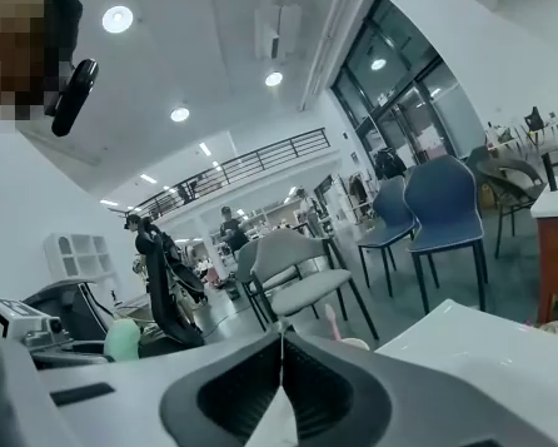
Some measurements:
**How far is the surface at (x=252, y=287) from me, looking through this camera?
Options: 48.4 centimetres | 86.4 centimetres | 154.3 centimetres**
154.3 centimetres

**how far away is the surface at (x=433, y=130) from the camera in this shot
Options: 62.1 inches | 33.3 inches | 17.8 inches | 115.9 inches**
115.9 inches

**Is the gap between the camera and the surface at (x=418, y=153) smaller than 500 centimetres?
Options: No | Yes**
Yes

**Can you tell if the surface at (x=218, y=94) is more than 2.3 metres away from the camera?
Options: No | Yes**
Yes

